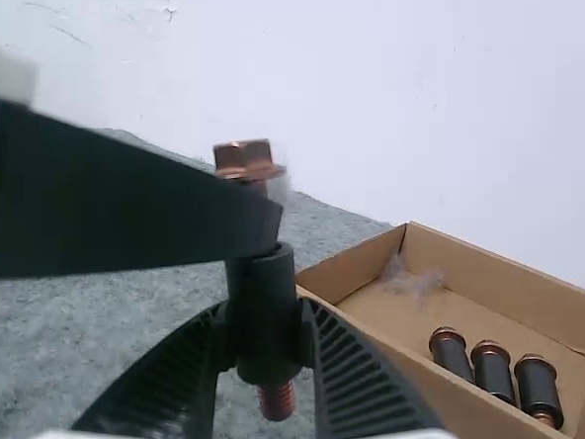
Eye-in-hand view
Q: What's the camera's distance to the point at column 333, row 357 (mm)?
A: 100 mm
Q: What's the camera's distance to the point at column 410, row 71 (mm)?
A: 455 mm
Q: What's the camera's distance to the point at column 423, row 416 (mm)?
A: 82 mm
